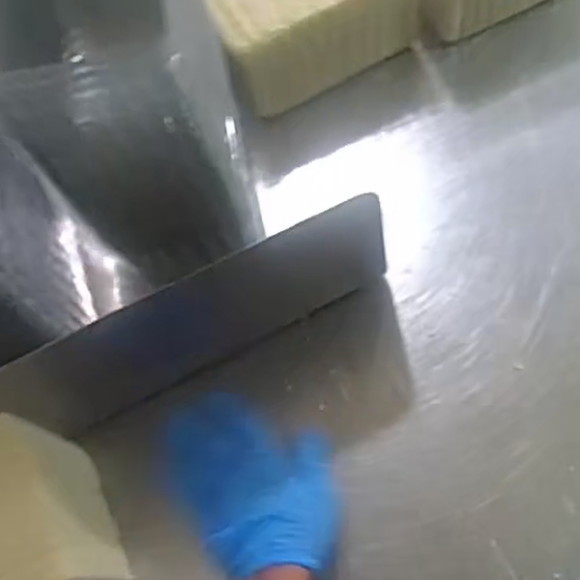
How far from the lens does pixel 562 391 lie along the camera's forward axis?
0.54 metres

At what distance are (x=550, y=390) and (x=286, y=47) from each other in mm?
383

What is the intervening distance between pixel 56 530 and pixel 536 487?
36.2cm

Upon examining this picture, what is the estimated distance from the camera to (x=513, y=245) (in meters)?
0.61

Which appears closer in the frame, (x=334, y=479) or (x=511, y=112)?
(x=334, y=479)

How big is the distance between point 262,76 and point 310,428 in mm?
325

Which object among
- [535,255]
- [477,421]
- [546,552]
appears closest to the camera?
[546,552]

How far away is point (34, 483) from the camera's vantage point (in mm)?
491

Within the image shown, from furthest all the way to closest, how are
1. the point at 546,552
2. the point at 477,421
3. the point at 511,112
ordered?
the point at 511,112 > the point at 477,421 > the point at 546,552

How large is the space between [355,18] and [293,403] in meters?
0.36

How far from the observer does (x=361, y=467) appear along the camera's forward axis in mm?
542

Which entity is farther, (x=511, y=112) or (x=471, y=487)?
(x=511, y=112)

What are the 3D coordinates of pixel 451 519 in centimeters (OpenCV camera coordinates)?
(13.1, 18.8, 51.5)

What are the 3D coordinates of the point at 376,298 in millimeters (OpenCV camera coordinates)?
(79, 9, 607)

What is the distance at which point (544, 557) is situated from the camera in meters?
0.48

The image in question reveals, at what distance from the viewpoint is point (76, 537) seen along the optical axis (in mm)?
506

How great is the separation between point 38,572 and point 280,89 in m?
0.46

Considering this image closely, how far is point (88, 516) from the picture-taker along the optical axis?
0.53m

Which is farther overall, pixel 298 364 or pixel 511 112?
pixel 511 112

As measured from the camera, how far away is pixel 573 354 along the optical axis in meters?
0.55

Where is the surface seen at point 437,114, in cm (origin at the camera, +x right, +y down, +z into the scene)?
(15.1, -17.2, 69.2)

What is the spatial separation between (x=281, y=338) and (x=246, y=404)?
0.07 metres

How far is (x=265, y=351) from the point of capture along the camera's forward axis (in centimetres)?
60.0
